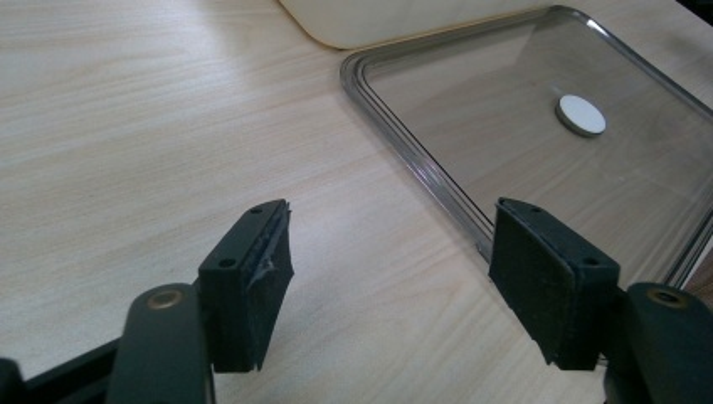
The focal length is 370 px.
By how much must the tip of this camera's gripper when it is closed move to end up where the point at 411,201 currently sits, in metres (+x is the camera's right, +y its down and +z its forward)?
(0.018, -0.008, 0.069)

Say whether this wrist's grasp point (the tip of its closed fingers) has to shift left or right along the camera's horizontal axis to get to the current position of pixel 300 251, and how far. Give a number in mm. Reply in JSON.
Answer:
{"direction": "left", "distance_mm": 33}

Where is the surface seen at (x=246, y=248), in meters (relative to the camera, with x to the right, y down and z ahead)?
(-0.023, 0.009, 0.075)

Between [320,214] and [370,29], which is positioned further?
[370,29]

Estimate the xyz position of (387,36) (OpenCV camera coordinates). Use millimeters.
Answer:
(20, -107, 234)

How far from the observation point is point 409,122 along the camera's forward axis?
0.21m

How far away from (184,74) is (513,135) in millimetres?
195

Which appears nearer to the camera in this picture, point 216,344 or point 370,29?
point 216,344

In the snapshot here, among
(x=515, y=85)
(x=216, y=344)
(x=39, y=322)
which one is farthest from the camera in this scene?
(x=515, y=85)

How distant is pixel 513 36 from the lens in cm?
29.9

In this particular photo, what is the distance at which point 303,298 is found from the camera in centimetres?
14.4

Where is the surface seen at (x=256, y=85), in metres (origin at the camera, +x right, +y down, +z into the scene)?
(-0.053, -0.062, 0.194)

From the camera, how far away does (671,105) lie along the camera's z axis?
12.43 inches

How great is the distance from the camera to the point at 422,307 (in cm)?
15.6

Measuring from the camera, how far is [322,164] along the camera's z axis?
179 millimetres

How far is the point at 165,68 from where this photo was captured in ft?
0.60

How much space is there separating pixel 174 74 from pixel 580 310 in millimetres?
196

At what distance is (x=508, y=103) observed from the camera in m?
0.25

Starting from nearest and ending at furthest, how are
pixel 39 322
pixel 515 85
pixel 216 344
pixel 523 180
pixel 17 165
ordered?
pixel 216 344
pixel 39 322
pixel 17 165
pixel 523 180
pixel 515 85

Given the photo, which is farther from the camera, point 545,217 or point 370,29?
point 370,29

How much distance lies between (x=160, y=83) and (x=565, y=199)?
23.0cm

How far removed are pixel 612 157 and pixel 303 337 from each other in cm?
24.1

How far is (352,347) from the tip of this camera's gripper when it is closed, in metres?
0.06

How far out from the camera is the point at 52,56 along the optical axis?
169 millimetres

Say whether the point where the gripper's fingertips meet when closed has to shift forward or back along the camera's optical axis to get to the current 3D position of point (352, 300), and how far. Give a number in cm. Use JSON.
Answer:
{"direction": "forward", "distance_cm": 3.5}

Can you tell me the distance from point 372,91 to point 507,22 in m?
0.17

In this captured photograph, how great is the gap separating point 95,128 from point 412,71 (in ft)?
0.58
